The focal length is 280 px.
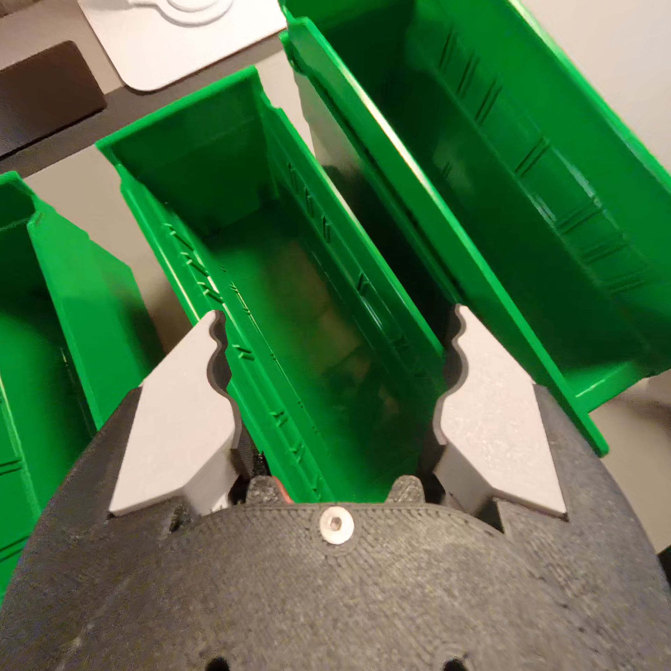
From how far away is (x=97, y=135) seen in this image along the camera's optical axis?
28.0cm

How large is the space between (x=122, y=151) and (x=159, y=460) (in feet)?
0.61

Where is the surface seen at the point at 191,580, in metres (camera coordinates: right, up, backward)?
(-0.022, -0.038, -0.044)

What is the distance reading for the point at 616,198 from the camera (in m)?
0.14

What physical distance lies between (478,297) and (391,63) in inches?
8.41

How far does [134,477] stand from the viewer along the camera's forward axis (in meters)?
0.06

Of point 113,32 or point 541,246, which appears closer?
point 541,246

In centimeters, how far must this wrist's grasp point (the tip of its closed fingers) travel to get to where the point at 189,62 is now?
33.3

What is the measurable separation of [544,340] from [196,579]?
0.26 meters

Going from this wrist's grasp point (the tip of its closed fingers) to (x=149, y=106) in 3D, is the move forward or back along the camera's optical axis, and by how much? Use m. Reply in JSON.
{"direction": "forward", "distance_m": 0.133}

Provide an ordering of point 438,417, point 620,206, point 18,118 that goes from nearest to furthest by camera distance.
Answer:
point 438,417 < point 620,206 < point 18,118

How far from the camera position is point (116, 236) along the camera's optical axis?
26.4 centimetres

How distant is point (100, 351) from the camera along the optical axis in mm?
164

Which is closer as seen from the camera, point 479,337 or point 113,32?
point 479,337

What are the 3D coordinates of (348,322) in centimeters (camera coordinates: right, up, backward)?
(1.2, 1.1, -24.3)

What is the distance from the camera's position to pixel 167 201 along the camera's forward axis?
203 mm

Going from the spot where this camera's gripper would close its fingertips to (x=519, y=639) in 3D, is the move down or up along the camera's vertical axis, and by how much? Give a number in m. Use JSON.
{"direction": "down", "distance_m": 0.058}

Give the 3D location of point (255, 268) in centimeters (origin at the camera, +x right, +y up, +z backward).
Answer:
(-7.1, 5.9, -25.1)

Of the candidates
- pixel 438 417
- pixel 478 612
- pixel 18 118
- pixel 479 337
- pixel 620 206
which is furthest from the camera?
pixel 18 118

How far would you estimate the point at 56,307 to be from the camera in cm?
14.8

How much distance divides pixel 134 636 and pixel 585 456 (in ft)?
0.30

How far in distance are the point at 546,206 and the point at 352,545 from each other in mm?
220

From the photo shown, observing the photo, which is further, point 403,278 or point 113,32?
point 113,32

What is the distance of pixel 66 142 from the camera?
27.9 cm

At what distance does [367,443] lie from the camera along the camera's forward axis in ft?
0.75

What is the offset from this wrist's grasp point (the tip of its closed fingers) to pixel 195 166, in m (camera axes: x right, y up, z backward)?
(-0.097, 0.100, -0.041)

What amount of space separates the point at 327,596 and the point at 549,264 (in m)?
0.23
